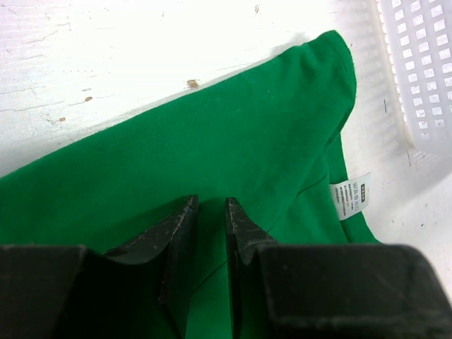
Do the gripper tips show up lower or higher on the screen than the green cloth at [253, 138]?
In the shot, the gripper tips appear lower than the green cloth at [253, 138].
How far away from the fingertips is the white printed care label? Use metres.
Measured at the fingertips, my distance to the white printed care label is 0.11 metres.
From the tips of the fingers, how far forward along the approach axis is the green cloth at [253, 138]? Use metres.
Along the gripper's pointing direction, the green cloth lies ahead of the fingertips by 0.05 metres.
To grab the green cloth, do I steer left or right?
To line up with the green cloth, the gripper must shift right.
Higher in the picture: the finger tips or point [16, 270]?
The finger tips are higher in the picture.
